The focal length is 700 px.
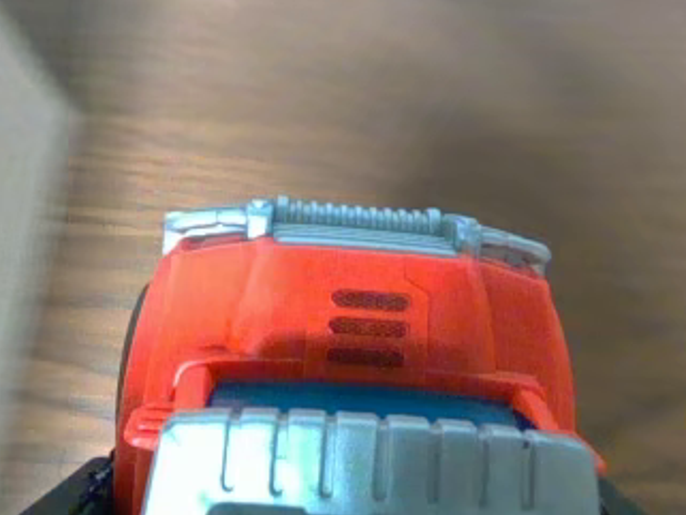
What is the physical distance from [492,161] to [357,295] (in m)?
0.205

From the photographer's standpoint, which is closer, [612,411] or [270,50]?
[612,411]

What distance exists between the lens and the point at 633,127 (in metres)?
0.275

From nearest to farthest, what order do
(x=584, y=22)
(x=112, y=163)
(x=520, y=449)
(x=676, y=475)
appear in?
(x=520, y=449)
(x=676, y=475)
(x=112, y=163)
(x=584, y=22)

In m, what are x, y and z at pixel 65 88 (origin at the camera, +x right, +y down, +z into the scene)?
(-0.110, -0.067, 0.273)

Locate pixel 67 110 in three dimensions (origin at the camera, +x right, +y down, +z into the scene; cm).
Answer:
(-10.8, -5.8, 27.1)

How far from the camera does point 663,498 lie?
9.36 inches

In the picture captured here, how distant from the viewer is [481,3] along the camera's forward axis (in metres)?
0.289

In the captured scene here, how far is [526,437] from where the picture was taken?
0.223 ft

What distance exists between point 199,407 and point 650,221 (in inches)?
9.32

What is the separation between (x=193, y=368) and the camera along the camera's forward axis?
74 mm

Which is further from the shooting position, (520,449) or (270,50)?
(270,50)

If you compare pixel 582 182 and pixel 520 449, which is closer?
pixel 520 449

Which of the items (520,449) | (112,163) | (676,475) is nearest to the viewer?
(520,449)

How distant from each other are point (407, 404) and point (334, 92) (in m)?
0.220

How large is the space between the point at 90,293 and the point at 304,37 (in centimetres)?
13.2

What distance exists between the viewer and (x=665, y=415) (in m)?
0.245

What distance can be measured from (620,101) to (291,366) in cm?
24.6

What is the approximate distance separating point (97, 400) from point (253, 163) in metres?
0.104

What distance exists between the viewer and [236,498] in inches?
2.51

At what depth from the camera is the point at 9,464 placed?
236mm

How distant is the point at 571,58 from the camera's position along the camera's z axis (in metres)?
0.283

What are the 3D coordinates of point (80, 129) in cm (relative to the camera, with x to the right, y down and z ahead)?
(-10.3, -5.0, 26.9)
